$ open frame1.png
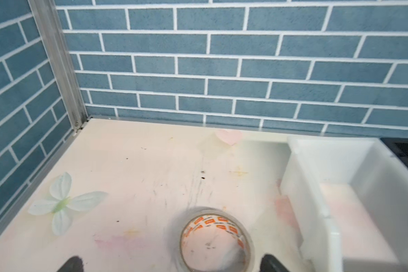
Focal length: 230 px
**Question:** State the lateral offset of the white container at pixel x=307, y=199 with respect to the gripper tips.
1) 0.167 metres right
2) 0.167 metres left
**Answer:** 1

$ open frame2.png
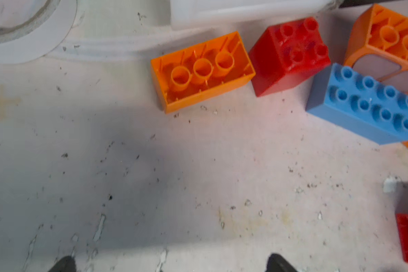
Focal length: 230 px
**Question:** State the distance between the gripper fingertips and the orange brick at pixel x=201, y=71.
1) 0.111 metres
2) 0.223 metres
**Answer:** 1

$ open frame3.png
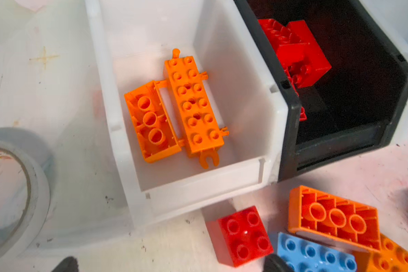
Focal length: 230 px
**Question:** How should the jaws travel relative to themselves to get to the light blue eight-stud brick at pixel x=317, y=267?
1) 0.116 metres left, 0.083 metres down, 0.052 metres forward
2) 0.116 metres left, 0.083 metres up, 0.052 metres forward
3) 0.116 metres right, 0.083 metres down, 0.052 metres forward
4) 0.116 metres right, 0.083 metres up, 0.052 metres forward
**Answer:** 3

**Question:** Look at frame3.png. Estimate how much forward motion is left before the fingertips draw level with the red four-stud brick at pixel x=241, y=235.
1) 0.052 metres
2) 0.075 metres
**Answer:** 1

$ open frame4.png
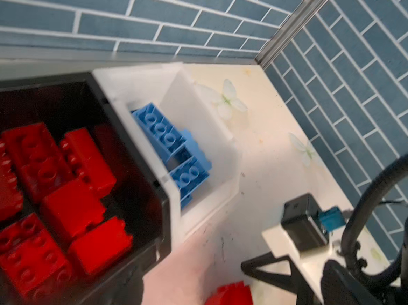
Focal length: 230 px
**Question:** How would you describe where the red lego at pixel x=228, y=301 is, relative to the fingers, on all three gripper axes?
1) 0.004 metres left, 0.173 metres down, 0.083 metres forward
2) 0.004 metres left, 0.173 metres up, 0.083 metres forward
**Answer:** 1

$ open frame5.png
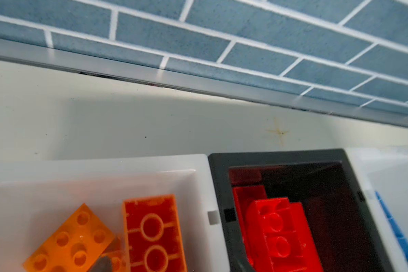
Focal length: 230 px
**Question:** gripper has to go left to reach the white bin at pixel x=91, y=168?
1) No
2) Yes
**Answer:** 2

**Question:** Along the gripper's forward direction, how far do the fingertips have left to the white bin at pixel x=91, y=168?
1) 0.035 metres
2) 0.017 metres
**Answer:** 1

